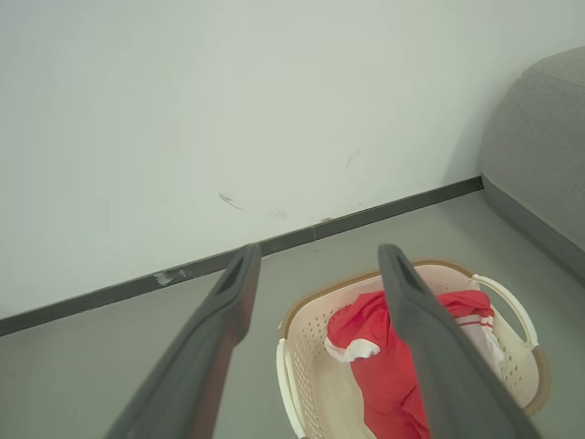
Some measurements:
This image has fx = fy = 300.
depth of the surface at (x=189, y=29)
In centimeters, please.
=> 41.8 centimeters
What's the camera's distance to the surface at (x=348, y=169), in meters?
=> 0.620 meters
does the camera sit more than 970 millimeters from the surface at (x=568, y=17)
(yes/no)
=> no
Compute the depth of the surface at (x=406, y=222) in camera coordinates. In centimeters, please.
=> 70.4 centimeters
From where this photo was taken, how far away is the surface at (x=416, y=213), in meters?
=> 0.721 meters
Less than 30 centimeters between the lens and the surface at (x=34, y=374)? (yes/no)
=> no
